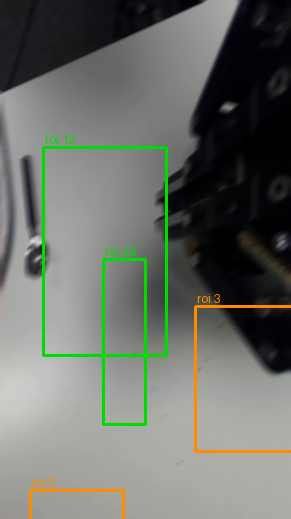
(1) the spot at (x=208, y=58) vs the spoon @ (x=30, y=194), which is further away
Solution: the spoon @ (x=30, y=194)
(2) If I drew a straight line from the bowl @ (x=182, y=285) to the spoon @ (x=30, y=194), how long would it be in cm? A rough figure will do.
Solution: 28cm
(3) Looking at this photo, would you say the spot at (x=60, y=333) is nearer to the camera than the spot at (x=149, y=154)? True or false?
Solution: false
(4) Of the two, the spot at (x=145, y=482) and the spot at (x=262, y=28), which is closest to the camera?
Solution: the spot at (x=262, y=28)
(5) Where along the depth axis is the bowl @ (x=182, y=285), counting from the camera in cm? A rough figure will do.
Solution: 37cm
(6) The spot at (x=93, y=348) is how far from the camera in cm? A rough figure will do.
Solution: 42cm
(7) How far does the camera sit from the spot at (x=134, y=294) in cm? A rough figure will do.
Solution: 39cm
